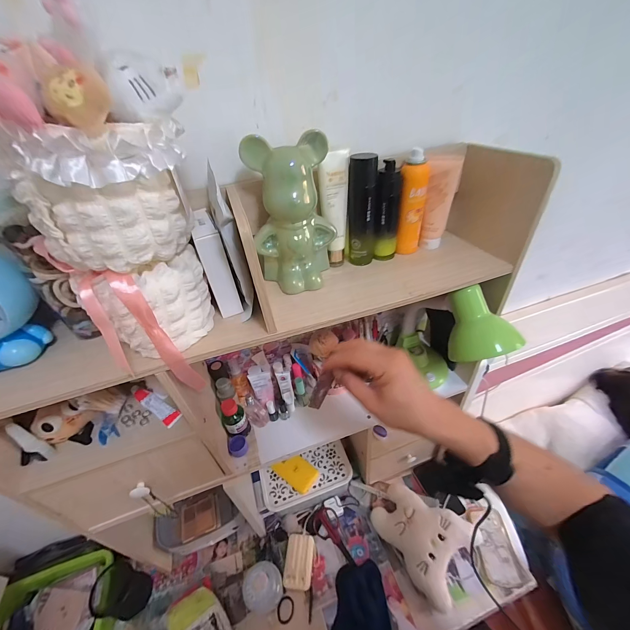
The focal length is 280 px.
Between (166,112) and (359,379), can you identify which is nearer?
(166,112)

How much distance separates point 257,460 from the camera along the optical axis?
0.541 m

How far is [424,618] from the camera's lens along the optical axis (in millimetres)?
567

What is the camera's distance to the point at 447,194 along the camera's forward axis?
449 millimetres

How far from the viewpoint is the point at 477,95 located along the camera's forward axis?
39.11 inches

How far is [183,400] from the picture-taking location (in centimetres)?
38.6

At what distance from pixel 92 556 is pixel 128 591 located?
0.154 m

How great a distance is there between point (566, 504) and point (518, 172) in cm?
40.6

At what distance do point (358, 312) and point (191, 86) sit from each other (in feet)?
1.112

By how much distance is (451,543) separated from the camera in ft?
1.966

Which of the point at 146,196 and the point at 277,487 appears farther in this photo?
the point at 277,487

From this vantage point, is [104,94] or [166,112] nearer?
[104,94]

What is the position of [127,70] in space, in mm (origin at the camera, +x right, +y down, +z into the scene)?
(-153, -200, 232)

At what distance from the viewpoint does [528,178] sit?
1.244 ft

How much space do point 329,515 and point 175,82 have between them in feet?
2.769

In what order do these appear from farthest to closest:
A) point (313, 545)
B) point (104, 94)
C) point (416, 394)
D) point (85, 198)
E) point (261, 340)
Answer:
point (313, 545) → point (261, 340) → point (416, 394) → point (85, 198) → point (104, 94)

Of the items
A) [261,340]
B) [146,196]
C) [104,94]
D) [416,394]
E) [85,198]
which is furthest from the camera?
[261,340]

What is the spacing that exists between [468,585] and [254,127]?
92.9 cm

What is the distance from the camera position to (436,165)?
0.448m

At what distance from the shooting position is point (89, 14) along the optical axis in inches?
10.50

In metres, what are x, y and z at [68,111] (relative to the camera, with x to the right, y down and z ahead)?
(-0.179, -0.147, 0.206)

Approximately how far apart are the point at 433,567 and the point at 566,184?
3.344ft

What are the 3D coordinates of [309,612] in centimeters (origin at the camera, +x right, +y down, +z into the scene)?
(-1.1, 61.6, 58.9)
